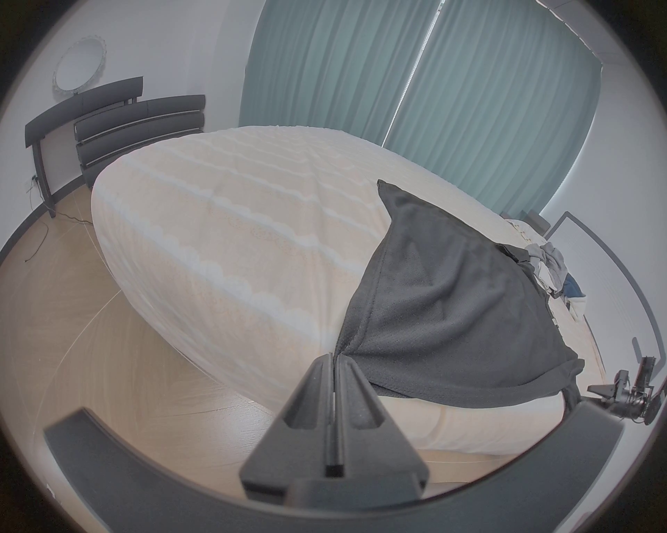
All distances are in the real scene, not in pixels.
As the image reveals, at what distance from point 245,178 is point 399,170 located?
1.834 feet

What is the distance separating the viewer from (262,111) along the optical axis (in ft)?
5.068

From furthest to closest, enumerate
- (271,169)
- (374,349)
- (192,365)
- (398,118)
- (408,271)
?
(398,118) > (192,365) > (271,169) > (408,271) > (374,349)

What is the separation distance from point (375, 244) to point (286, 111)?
2.106 meters

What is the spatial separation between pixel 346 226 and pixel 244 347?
0.169 m

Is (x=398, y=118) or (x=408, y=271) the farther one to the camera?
(x=398, y=118)

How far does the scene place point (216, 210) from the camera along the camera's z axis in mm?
168

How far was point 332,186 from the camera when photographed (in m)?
0.287

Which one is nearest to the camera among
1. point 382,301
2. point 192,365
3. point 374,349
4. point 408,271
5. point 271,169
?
point 374,349

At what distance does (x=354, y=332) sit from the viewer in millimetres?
122

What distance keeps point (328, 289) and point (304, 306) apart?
0.084 feet

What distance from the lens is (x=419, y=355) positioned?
12.7 centimetres

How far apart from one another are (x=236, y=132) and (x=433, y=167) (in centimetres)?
159.2

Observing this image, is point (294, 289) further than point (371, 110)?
No

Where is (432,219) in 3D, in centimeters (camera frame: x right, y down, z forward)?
(17.9, -8.6, 29.6)

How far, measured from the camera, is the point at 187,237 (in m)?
0.138

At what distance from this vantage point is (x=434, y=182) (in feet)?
2.315

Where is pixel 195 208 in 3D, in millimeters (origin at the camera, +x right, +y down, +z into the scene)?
(-150, -64, 161)

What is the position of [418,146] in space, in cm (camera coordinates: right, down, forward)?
(73.7, -104.6, 129.8)

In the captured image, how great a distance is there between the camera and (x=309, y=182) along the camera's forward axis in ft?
0.884

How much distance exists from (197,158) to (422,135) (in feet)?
5.535

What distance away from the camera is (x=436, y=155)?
1.286 m
